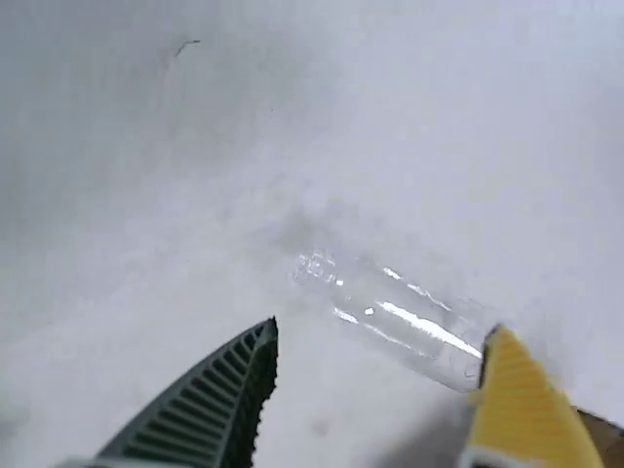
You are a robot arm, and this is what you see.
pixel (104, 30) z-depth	18.6 centimetres
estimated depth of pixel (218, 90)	20.6 centimetres
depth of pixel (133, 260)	18.8 centimetres
